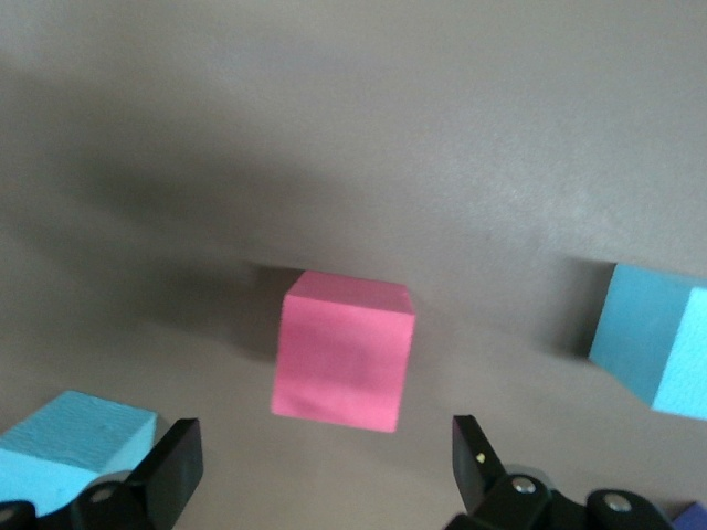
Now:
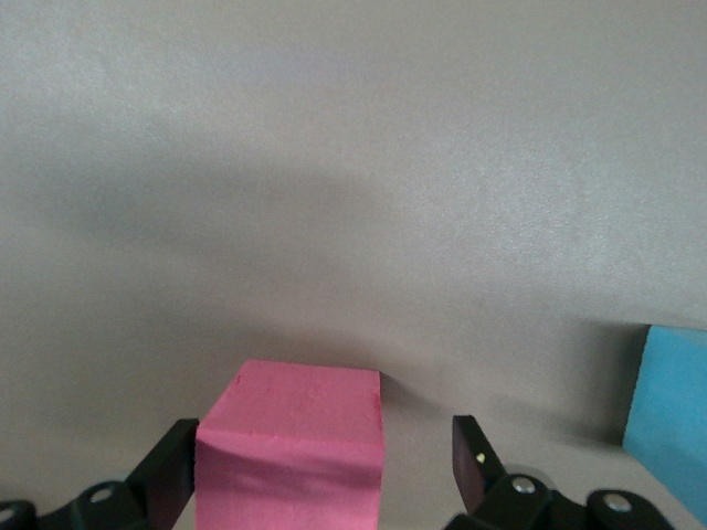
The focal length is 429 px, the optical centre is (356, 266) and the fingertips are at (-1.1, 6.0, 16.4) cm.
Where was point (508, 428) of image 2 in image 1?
[500, 339]
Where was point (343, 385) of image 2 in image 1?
[379, 289]
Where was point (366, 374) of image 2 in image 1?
[396, 286]
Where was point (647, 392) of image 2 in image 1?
[612, 316]
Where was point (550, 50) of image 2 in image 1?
[554, 45]
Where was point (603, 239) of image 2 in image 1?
[584, 194]
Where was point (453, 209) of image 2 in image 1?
[470, 164]
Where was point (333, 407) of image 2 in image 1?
[375, 297]
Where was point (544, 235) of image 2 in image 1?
[539, 188]
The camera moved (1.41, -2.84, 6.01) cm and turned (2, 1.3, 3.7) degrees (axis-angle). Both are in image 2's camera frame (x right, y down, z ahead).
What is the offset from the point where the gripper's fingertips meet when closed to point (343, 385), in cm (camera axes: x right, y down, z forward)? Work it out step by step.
Match in image 1: (379, 289)
Lens distortion: small
Without the rotation = (379, 289) rotated by (-2, -1.3, -3.7) degrees = (371, 303)
Disparity in y = 303 - 385 = -82 px
Pixels from centre = 303 - 266 = 37 px
Depth = (focal length × move down - pixels from centre × move ahead) / disparity = (429 × (-2.84) - 37 × 6.01) / (-82) = (-1218.36 - 222.37) / (-82) = -1440.73 / (-82) = 17.6 cm
Right of the camera = (x - centre x) × depth / focal length = (343 - 356) × 17.6 / 429 = -0.5 cm
Down from the camera = (y - centre y) × depth / focal length = (385 - 266) × 17.6 / 429 = 4.9 cm
From the fingertips = (right, down, depth) - fingertips = (-0.5, 4.9, 17.6) - (-1.1, 6.0, 16.4) = (0.6, -1.1, 1.2) cm
Would the fingertips close on that exact spot? maybe
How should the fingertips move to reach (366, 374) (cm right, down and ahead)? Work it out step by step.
Match in image 1: (396, 286)
Lens distortion: small
Without the rotation = (396, 286) rotated by (-2, -1.3, -3.7) degrees = (388, 299)
Disparity in y = 299 - 374 = -75 px
Pixels from centre = 299 - 266 = 33 px
Depth = (focal length × move down - pixels from centre × move ahead) / disparity = (429 × (-2.84) - 33 × 6.01) / (-75) = (-1218.36 - 198.33) / (-75) = -1416.69 / (-75) = 18.9 cm
Right of the camera = (x - centre x) × depth / focal length = (366 - 356) × 18.9 / 429 = 0.4 cm
Down from the camera = (y - centre y) × depth / focal length = (374 - 266) × 18.9 / 429 = 4.8 cm
From the fingertips = (right, down, depth) - fingertips = (0.4, 4.8, 18.9) - (-1.1, 6.0, 16.4) = (1.5, -1.2, 2.5) cm
Would the fingertips close on that exact spot? no
